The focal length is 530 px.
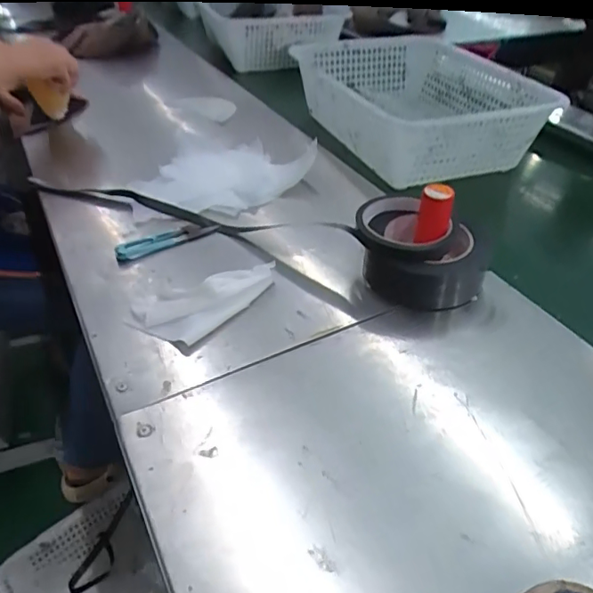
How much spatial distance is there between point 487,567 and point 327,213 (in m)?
0.501

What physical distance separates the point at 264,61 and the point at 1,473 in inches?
42.96

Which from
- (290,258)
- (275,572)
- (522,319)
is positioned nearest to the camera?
(275,572)

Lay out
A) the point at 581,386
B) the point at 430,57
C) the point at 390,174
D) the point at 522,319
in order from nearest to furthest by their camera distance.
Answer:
1. the point at 581,386
2. the point at 522,319
3. the point at 390,174
4. the point at 430,57

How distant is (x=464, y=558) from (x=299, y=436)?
5.47 inches

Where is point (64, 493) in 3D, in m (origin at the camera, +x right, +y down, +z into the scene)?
(-0.515, 0.438, 1.174)

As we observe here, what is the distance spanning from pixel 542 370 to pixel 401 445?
0.153 m

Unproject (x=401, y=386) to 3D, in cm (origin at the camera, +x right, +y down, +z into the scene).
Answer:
(8.7, 7.5, 44.0)

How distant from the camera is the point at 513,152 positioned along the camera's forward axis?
2.592 feet

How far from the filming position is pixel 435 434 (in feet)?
1.333

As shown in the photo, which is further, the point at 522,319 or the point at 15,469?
the point at 15,469

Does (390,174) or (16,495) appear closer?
(390,174)

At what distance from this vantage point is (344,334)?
493 millimetres

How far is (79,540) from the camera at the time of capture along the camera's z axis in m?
1.028

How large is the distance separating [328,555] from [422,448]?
0.352 ft

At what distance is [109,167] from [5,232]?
0.290 meters

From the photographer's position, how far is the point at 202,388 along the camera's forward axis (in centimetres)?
44.3

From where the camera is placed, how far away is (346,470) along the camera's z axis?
0.387 meters

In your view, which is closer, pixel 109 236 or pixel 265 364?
pixel 265 364

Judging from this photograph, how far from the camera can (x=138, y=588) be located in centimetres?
94.0

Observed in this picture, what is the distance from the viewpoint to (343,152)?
822 millimetres

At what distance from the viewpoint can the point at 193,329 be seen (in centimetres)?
49.0

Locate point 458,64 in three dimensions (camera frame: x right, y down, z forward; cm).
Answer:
(28.7, -41.2, 94.0)
